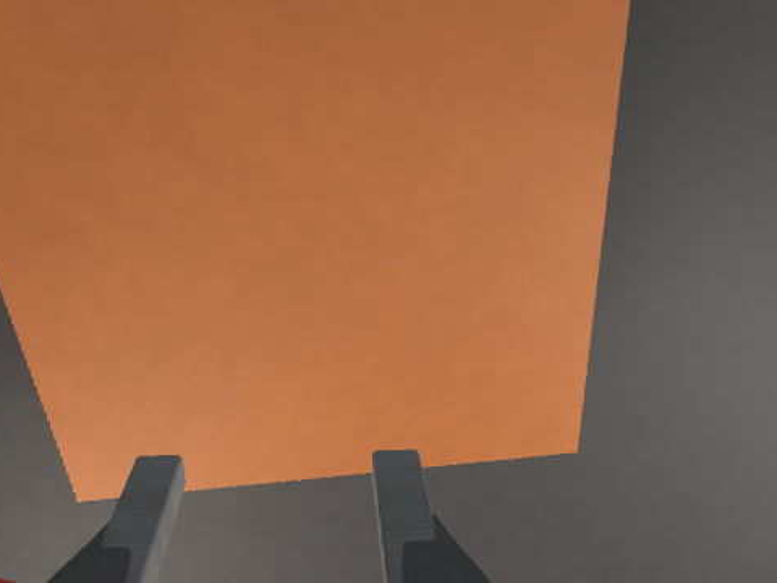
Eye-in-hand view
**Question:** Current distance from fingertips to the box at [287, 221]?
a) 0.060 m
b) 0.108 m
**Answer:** b

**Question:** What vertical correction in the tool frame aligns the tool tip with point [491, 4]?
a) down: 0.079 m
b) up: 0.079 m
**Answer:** b

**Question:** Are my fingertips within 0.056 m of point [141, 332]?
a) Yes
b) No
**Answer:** b

